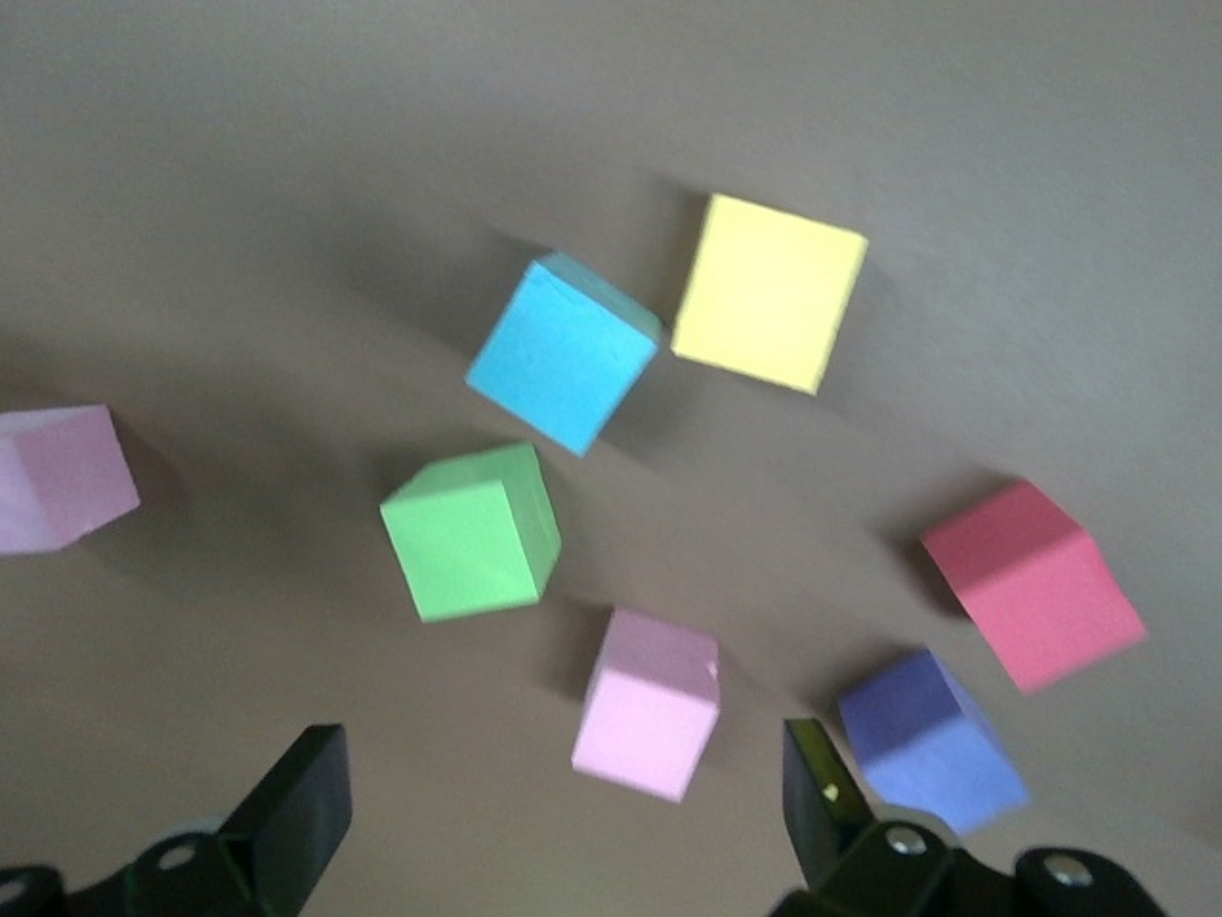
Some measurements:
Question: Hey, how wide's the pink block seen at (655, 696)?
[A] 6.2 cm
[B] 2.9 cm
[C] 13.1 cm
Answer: [A] 6.2 cm

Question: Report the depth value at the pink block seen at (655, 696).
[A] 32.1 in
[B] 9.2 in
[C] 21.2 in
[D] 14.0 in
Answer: [D] 14.0 in

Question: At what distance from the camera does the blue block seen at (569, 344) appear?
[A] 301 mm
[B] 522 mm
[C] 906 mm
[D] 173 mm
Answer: [A] 301 mm

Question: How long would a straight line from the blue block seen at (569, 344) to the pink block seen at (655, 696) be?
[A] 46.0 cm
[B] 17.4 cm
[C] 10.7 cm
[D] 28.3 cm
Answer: [B] 17.4 cm

